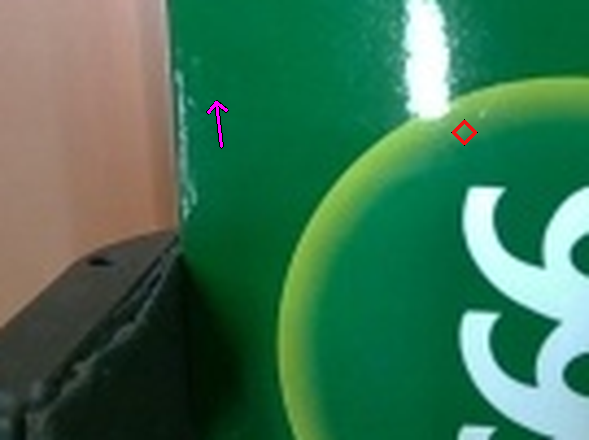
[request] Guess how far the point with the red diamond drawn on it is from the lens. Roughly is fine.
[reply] 80 millimetres.
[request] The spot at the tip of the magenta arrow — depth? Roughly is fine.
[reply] 87 millimetres.
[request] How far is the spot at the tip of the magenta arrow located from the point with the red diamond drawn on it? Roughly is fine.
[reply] 23 millimetres.
